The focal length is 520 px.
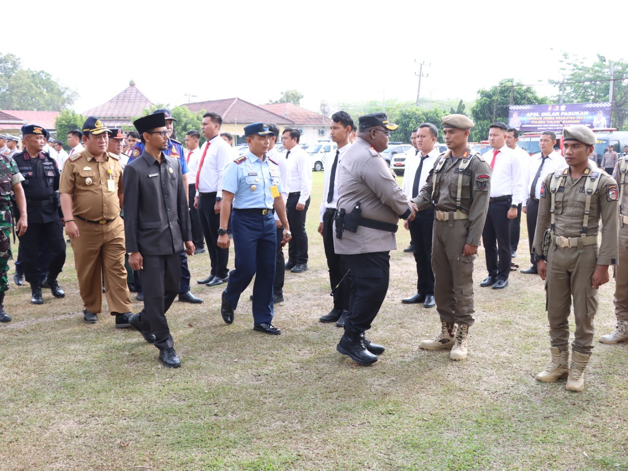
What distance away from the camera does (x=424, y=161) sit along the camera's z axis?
6489 mm

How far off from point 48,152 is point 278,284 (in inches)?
135

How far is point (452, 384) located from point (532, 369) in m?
0.77

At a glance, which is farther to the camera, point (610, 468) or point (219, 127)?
point (219, 127)

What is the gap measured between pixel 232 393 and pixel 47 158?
174 inches

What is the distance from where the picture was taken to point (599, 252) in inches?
151

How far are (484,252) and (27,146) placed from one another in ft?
23.8

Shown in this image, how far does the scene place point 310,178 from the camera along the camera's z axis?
798cm

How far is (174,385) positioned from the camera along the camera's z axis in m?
4.02

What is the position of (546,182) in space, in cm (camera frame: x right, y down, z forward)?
(187, -43, 420)

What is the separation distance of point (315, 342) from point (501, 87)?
38.9 meters

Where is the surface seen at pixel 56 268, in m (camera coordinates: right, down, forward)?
(-3.19, 0.41, 6.53)

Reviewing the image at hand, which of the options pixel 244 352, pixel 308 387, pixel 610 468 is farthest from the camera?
pixel 244 352

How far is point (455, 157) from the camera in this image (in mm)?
4763

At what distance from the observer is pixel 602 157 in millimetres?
21265

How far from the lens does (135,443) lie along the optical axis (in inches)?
126

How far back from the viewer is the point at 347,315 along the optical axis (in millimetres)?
5540

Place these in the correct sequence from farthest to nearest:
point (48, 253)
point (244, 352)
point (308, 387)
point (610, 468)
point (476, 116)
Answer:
point (476, 116)
point (48, 253)
point (244, 352)
point (308, 387)
point (610, 468)

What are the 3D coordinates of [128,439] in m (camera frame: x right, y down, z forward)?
(-1.14, 1.26, 3.25)

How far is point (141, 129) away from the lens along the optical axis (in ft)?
14.4

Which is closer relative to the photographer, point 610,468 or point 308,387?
point 610,468

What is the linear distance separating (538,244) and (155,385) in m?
3.23

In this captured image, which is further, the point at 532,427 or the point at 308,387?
the point at 308,387
